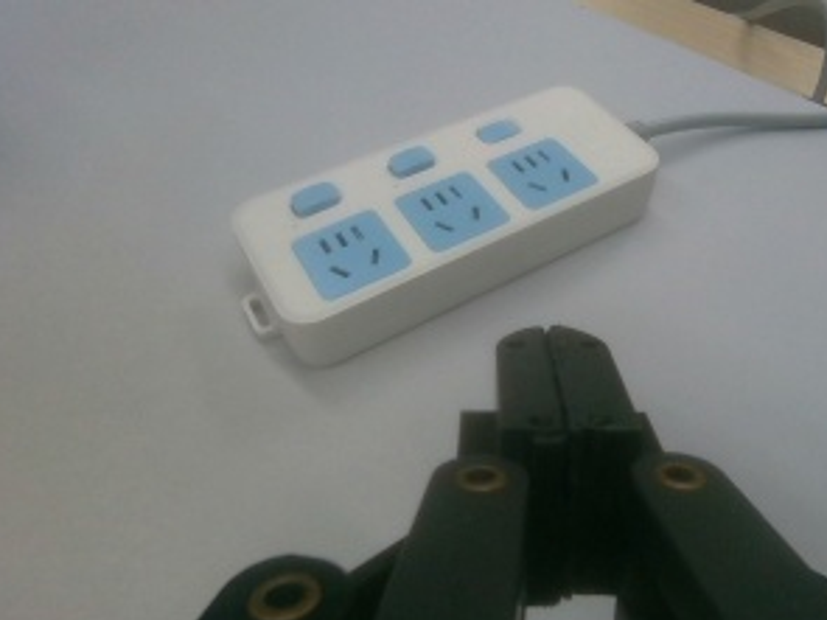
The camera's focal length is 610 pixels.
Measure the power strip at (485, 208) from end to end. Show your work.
Physical size ≈ 17.7 cm
Edges: (244, 298), (649, 148)
Size in the image = √((649 - 244)² + (298 - 148)²) = 432 px
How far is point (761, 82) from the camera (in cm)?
34.4
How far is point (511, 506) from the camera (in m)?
0.067
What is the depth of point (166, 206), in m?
0.277
